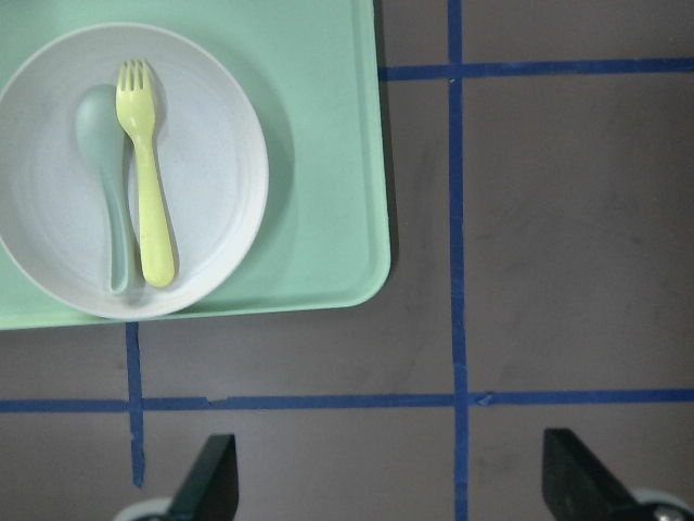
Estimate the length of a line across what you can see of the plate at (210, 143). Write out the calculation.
Real span ≈ 20.3 cm
Edges: (134, 24), (134, 319)
Span in pixels = 319 - 24 = 295 px
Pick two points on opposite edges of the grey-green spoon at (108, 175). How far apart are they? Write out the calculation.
Real span ≈ 14.1 cm
Edges: (91, 88), (130, 285)
Span in pixels = √((130 - 91)² + (285 - 88)²) = 201 px
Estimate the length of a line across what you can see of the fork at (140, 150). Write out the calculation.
Real span ≈ 16.1 cm
Edges: (129, 61), (159, 287)
Span in pixels = √((159 - 129)² + (287 - 61)²) = 228 px
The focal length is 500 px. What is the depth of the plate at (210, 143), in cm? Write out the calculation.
Depth = focal length × real span / span in pixels = 500 × 20.3 / 295 = 34.4 cm
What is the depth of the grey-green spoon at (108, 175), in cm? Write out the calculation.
Depth = focal length × real span / span in pixels = 500 × 14.1 / 201 = 35.1 cm
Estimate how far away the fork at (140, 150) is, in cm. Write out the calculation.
Depth = focal length × real span / span in pixels = 500 × 16.1 / 228 = 35.3 cm
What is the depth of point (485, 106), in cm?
36.1
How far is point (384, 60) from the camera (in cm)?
36.0
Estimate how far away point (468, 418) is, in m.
0.38
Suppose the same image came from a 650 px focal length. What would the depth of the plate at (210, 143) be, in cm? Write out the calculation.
Depth = focal length × real span / span in pixels = 650 × 20.3 / 295 = 44.7 cm
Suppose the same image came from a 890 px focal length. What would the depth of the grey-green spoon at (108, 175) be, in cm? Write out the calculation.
Depth = focal length × real span / span in pixels = 890 × 14.1 / 201 = 62.4 cm
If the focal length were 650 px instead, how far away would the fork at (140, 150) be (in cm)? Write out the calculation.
Depth = focal length × real span / span in pixels = 650 × 16.1 / 228 = 45.9 cm
